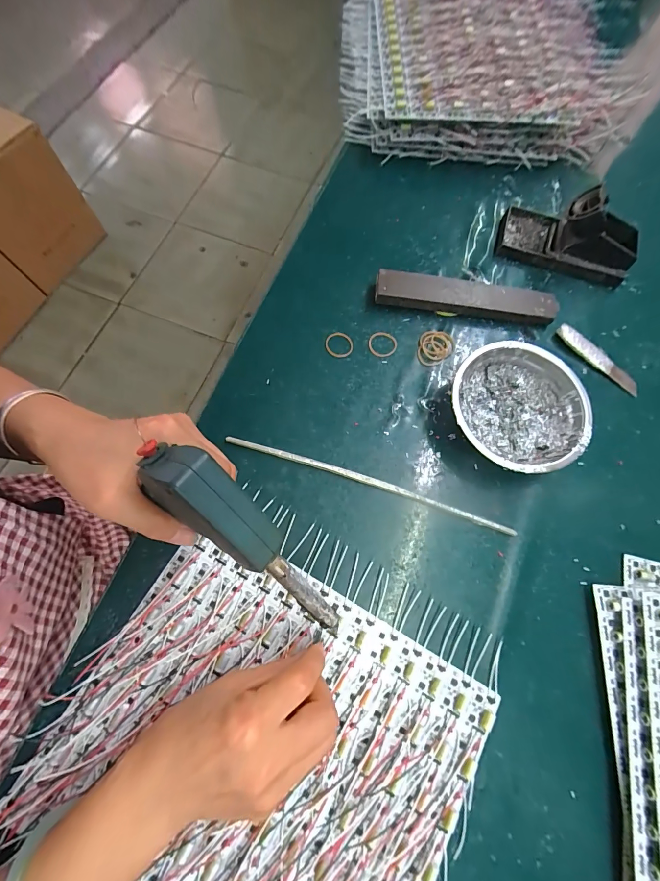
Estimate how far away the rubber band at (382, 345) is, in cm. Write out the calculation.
Opposite edges: (367, 345), (397, 345)
True size ≈ 3.2 cm
Apparent size = 397 - 367 = 30 px
Focal length ≈ 350 px
Depth = focal length × true size / apparent size = 350 × 3.2 / 30 = 37.3 cm
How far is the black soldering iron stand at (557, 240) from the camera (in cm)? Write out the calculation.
Opposite edges: (495, 237), (638, 237)
True size ≈ 16.4 cm
Apparent size = 638 - 495 = 143 px
Depth = focal length × true size / apparent size = 350 × 16.4 / 143 = 40.1 cm
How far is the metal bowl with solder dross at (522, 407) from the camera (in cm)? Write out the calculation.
Opposite edges: (451, 407), (591, 407)
True size ≈ 13.5 cm
Apparent size = 591 - 451 = 140 px
Depth = focal length × true size / apparent size = 350 × 13.5 / 140 = 33.8 cm
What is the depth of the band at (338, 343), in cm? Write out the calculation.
Opposite edges: (324, 345), (353, 345)
True size ≈ 3.1 cm
Apparent size = 353 - 324 = 29 px
Depth = focal length × true size / apparent size = 350 × 3.1 / 29 = 37.4 cm
